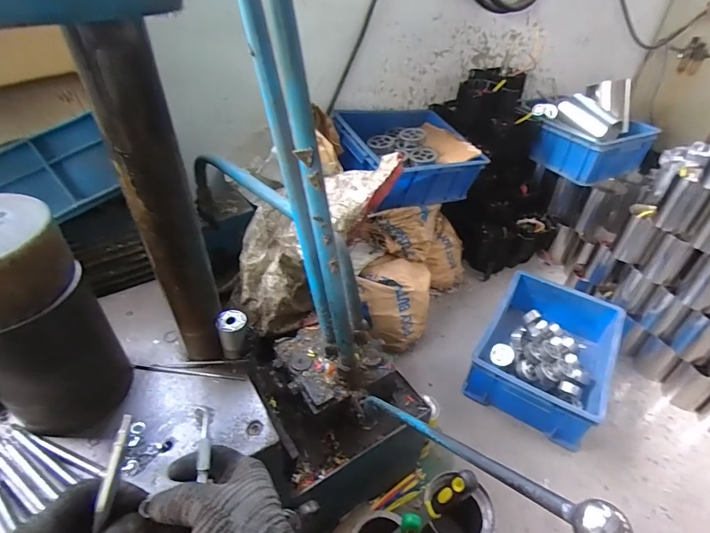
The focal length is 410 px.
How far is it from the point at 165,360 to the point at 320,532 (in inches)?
17.22

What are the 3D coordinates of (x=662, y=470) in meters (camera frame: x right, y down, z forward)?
(0.699, 0.464, 0.920)

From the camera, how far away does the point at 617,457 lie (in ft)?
3.064

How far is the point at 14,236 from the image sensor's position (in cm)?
42.6

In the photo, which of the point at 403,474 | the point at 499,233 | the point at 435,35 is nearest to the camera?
the point at 403,474

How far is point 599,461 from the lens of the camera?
92.1 cm

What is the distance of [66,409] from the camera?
0.509 m

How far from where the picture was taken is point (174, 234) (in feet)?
1.496

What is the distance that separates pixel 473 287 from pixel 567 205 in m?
0.428

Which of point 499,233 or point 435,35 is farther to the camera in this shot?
point 499,233

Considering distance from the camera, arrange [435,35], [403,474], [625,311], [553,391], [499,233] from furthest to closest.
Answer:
[499,233]
[435,35]
[625,311]
[553,391]
[403,474]

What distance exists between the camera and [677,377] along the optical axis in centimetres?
103.7

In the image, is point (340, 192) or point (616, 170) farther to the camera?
point (616, 170)

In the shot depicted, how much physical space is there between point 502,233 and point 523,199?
0.159 meters

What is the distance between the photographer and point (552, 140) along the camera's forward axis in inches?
51.43

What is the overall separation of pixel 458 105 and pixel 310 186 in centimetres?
100.5

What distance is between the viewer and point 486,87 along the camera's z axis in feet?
4.249

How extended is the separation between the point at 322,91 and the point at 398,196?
0.348 meters

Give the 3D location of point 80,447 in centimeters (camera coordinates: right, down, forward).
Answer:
(-33.1, 21.9, 49.0)

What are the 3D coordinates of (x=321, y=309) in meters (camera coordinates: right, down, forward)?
(-0.052, 0.067, 0.629)

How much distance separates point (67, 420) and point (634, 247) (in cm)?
125.3

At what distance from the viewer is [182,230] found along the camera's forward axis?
18.16 inches

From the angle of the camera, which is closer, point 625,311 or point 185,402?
point 185,402
